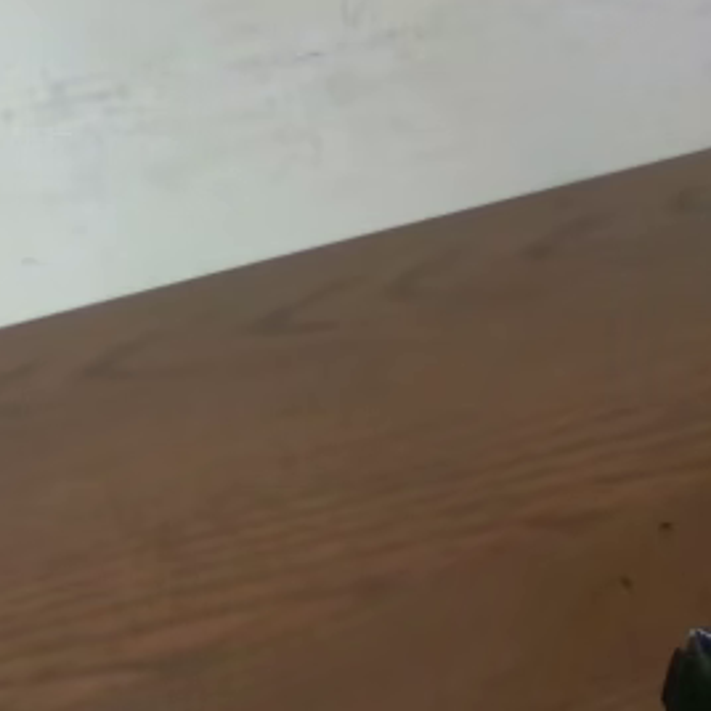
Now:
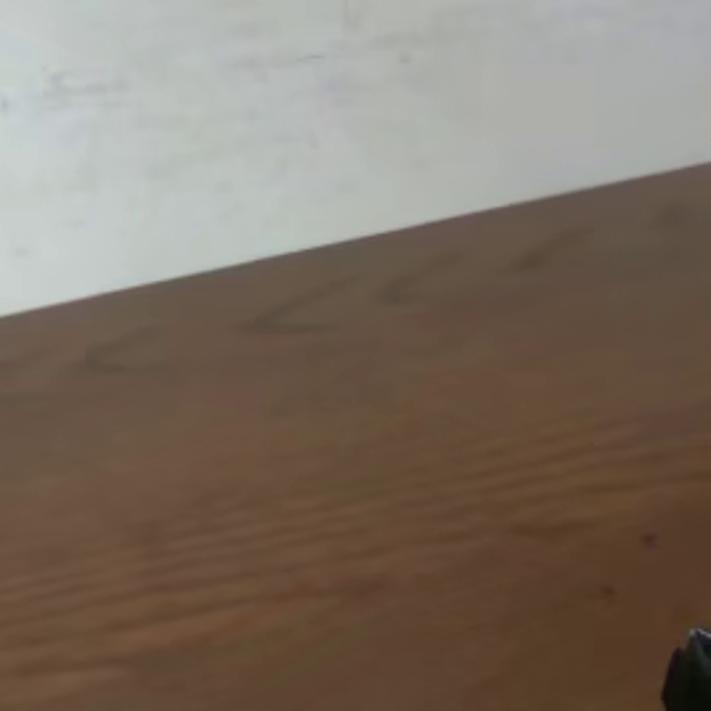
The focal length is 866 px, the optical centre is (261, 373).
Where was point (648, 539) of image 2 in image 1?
[665, 528]
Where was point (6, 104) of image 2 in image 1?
[8, 114]
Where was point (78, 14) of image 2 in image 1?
[76, 22]
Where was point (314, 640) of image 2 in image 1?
[330, 639]
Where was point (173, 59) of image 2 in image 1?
[173, 63]
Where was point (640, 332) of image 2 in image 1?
[651, 320]
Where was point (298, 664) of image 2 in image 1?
[314, 663]
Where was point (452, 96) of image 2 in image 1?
[453, 90]
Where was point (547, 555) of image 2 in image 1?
[563, 547]
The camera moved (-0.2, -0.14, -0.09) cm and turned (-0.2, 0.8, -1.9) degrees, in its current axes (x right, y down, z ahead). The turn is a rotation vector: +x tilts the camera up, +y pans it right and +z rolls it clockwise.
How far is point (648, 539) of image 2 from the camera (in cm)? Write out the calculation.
In image 1: (665, 528)
Lens distortion: small
With the camera's turn undone = (665, 528) rotated by (0.2, -0.8, 1.9) degrees = (645, 537)
Shift in x = 645 - 648 = -3 px, too small to triangulate
Estimated depth ~ 35.1 cm
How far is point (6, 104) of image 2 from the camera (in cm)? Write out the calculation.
In image 1: (8, 114)
Lens distortion: small
With the camera's turn undone = (8, 114) rotated by (0.2, -0.8, 1.9) degrees = (3, 101)
Shift in x = 3 - 6 = -3 px, too small to triangulate
Estimated depth ~ 54.9 cm
